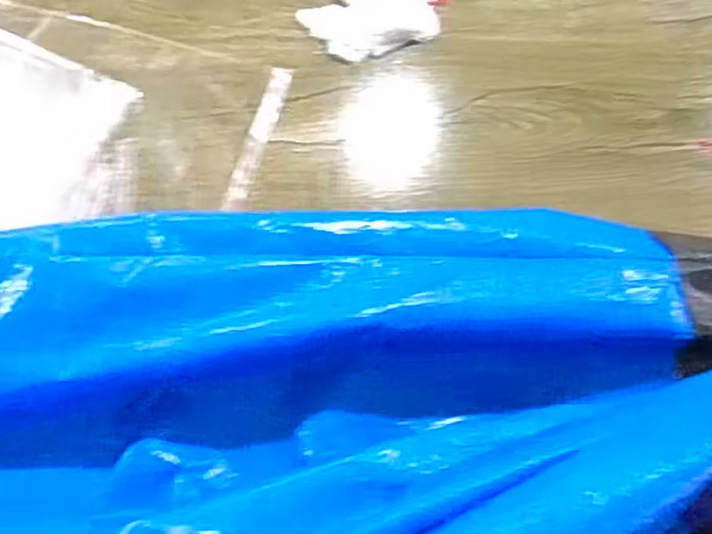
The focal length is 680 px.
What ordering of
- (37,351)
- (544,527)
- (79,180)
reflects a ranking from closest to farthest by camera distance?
(544,527)
(37,351)
(79,180)

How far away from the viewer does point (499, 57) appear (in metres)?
0.549

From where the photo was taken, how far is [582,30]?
0.556 m

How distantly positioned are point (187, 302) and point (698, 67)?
0.436 m

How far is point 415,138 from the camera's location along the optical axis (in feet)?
1.717

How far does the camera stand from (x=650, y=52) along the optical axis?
0.547 metres

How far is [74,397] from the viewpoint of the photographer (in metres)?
0.395

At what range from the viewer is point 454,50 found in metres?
0.553

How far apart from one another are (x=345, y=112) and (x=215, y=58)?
4.45 inches

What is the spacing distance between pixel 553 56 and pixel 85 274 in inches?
15.41

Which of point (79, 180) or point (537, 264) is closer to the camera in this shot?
point (537, 264)

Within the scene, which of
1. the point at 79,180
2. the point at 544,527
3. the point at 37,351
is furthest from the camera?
the point at 79,180

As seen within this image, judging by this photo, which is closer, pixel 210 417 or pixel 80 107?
pixel 210 417

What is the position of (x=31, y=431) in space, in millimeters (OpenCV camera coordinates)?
(-185, 94, 392)

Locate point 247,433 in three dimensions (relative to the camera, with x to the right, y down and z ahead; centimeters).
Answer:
(-6.5, 10.1, 41.7)

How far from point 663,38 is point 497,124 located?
169 millimetres

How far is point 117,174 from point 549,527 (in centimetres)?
38.3

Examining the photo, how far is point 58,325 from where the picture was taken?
39.7 cm

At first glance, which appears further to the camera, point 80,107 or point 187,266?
point 80,107

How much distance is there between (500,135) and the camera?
520 mm

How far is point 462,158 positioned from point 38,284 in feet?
1.001

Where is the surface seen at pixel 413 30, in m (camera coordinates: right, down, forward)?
(0.046, -0.193, 0.551)

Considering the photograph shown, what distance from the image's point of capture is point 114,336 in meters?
0.401
